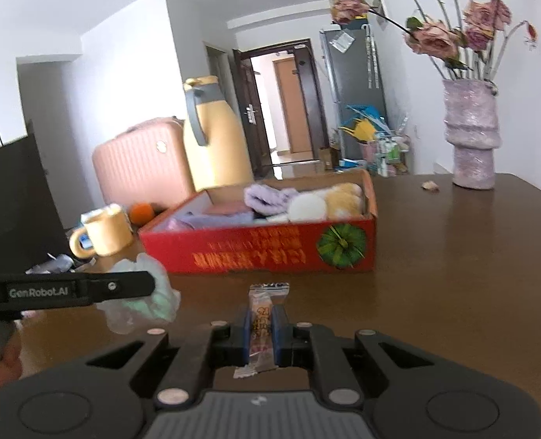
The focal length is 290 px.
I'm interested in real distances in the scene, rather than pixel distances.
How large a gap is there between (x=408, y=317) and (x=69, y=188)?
14.708 feet

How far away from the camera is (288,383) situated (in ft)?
0.661

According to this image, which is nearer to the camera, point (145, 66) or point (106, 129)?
point (145, 66)

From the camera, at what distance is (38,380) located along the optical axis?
44mm

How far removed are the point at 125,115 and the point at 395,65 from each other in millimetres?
2808

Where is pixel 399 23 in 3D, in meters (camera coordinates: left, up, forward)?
(-0.845, 1.303, 1.450)

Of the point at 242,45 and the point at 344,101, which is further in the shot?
the point at 242,45

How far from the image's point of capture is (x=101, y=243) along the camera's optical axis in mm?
534

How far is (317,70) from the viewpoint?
4.218 metres

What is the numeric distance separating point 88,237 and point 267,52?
15.373 feet

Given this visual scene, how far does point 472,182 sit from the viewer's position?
0.518 meters

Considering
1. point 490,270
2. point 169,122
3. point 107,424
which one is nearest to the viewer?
point 107,424

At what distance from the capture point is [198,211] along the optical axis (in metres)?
0.548

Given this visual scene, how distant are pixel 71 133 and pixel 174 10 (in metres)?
2.090

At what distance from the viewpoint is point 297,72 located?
4372mm

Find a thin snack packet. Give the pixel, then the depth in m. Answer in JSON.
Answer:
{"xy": [263, 324], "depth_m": 0.124}

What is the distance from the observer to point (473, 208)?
0.437 m

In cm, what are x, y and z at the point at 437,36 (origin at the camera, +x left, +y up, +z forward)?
(-26.7, 29.8, 33.8)
